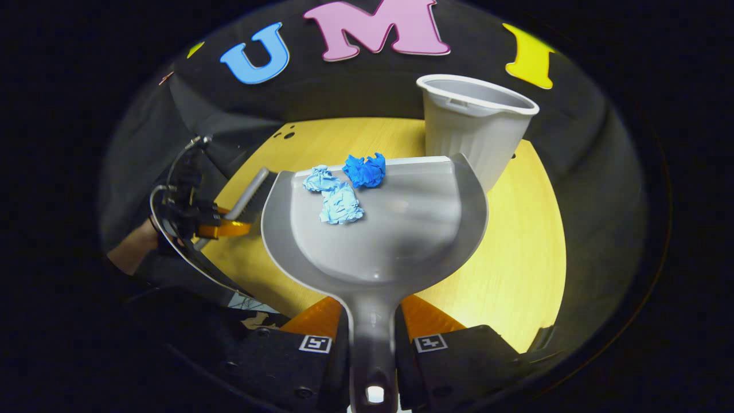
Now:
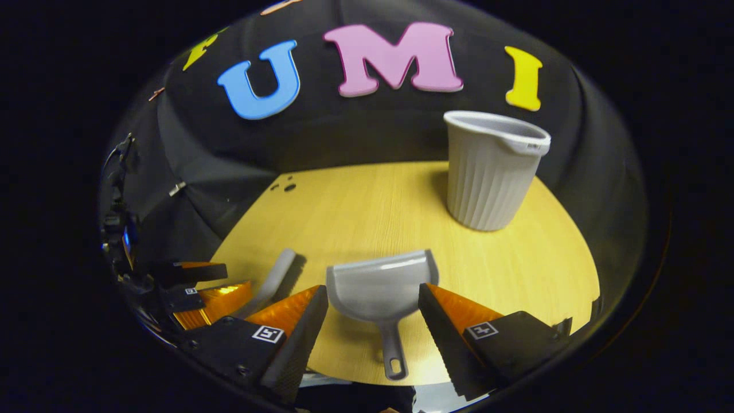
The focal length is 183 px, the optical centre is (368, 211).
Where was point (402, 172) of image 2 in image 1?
[389, 128]
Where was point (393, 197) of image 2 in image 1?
[369, 148]
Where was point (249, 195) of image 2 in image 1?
[256, 143]
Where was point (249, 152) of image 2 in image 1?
[255, 108]
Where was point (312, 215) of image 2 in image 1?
[298, 160]
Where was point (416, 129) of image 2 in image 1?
[400, 88]
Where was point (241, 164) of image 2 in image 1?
[249, 118]
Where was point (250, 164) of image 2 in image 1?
[257, 117]
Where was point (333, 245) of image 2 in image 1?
hidden
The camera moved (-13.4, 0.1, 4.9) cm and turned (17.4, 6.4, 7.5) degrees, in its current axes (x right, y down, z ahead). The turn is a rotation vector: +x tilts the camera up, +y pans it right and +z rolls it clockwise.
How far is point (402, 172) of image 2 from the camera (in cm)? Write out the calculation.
Match in image 1: (389, 128)
Lens distortion: too large to triangulate
Estimated depth ≈ 55.0 cm
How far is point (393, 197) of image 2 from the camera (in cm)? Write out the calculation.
Match in image 1: (369, 148)
Lens distortion: too large to triangulate
Estimated depth ≈ 47.0 cm
